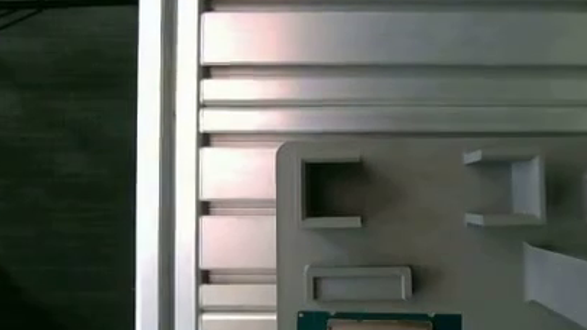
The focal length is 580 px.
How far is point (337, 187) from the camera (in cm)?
32.7
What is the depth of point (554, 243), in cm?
32.7
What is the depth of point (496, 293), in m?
0.326
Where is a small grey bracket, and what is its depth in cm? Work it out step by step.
Position in the image: (327, 282)
Edge pixels: (307, 283), (411, 285)
Span in the image = sqrt((411 - 307)^2 + (285 - 283)^2) = 104 px
Actual span ≈ 5.7 cm
Depth = focal length * actual span / span in the image = 580 * 5.7 / 104 = 31.8 cm
